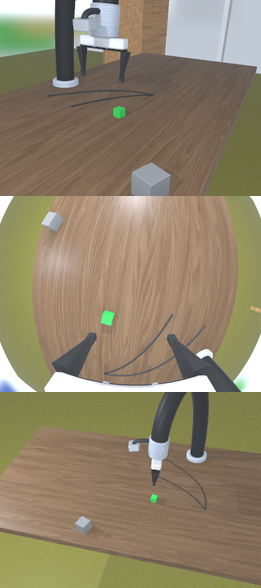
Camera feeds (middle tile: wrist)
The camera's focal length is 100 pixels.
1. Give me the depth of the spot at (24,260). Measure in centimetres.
Roughly 93.5 centimetres from the viewpoint.
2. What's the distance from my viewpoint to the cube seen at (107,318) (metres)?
0.204 metres, roughly.
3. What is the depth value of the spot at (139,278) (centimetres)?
Estimated at 21.6 centimetres.
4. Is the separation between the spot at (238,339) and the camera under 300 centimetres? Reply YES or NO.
YES
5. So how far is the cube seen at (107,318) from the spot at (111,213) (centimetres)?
roughly 24.2 centimetres
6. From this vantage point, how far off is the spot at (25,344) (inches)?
It's roughly 44.4 inches from the lens.
